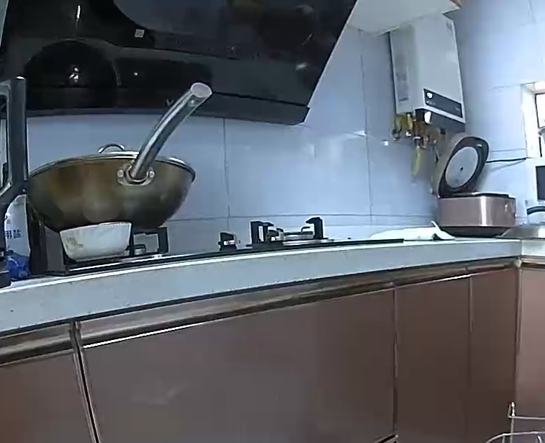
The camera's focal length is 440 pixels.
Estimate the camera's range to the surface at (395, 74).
1.7 meters
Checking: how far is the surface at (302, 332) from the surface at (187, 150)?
0.7 meters
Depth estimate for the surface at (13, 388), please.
0.4 meters
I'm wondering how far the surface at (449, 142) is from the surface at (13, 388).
1.7 meters
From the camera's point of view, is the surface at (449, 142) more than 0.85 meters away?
Yes
